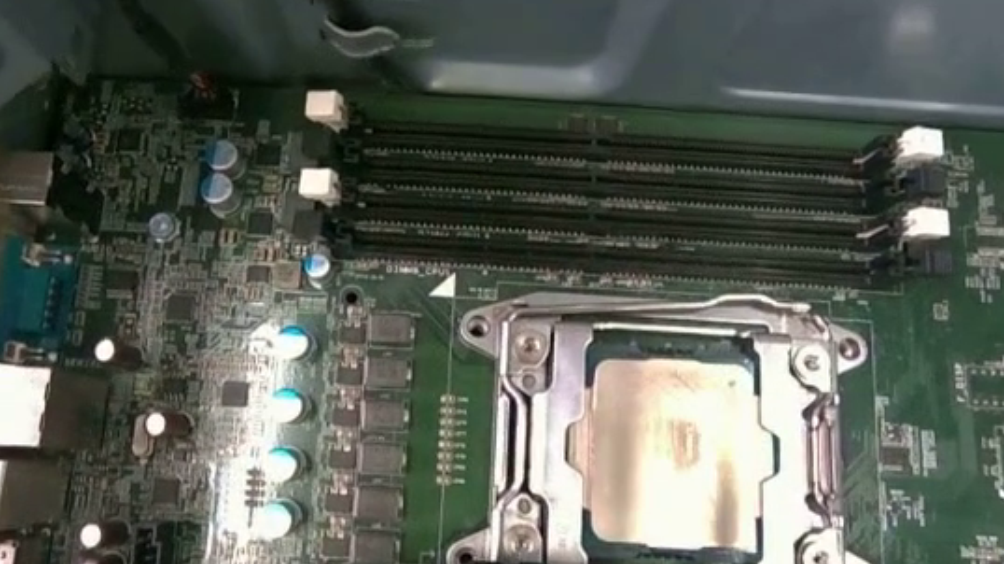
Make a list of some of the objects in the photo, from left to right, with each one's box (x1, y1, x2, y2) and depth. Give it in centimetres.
- cylindrical capacitor: [78, 519, 131, 551], 16.6 cm
- cylindrical capacitor: [93, 336, 144, 370], 17.0 cm
- cylindrical capacitor: [144, 409, 194, 439], 16.8 cm
- cylindrical capacitor: [147, 211, 181, 245], 18.7 cm
- cylindrical capacitor: [200, 172, 243, 219], 18.2 cm
- cylindrical capacitor: [203, 138, 246, 179], 18.4 cm
- cylindrical capacitor: [258, 499, 302, 540], 16.8 cm
- cylindrical capacitor: [263, 446, 304, 484], 17.0 cm
- cylindrical capacitor: [271, 387, 310, 424], 17.3 cm
- cylindrical capacitor: [272, 325, 315, 360], 17.6 cm
- cylindrical capacitor: [302, 252, 334, 289], 17.9 cm
- black RAM slot: [345, 123, 862, 177], 19.4 cm
- black RAM slot: [347, 162, 870, 215], 19.3 cm

